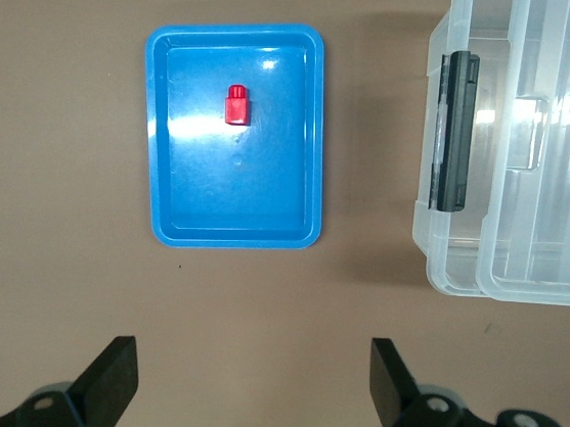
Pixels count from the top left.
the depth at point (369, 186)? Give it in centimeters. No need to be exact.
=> ~63 cm.
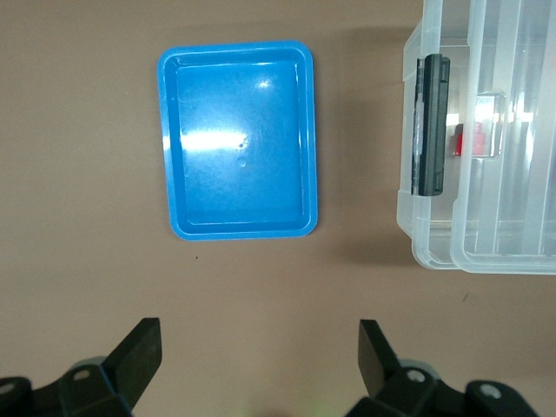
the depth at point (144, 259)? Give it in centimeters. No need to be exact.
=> ~65 cm.
